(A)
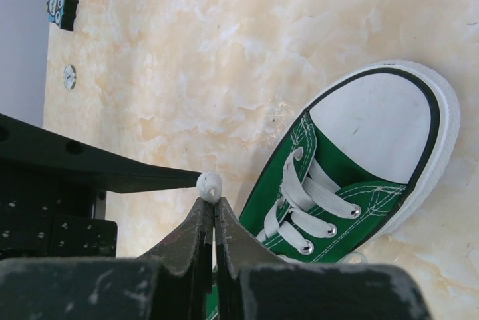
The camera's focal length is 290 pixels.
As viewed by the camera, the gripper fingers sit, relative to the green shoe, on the left.
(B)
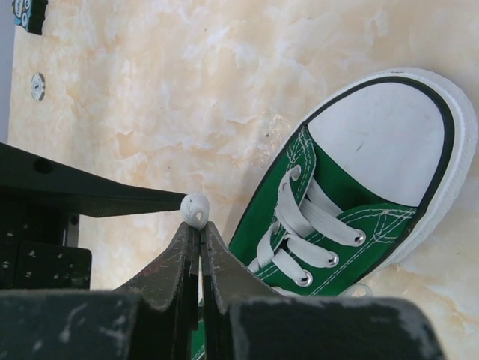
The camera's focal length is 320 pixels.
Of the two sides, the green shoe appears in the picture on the right.
